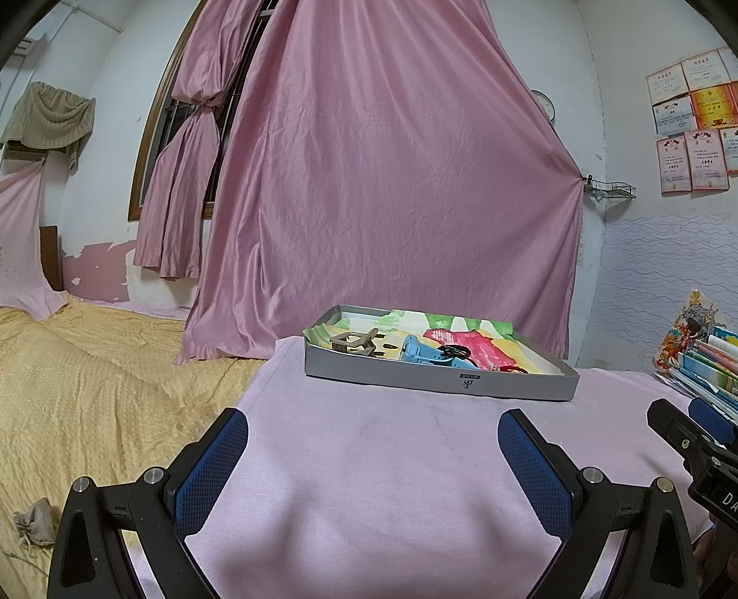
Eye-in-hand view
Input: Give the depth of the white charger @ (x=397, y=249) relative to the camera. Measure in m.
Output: not in view
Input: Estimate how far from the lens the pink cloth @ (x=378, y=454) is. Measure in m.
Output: roughly 0.203 m
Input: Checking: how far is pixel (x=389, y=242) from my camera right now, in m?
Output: roughly 1.128 m
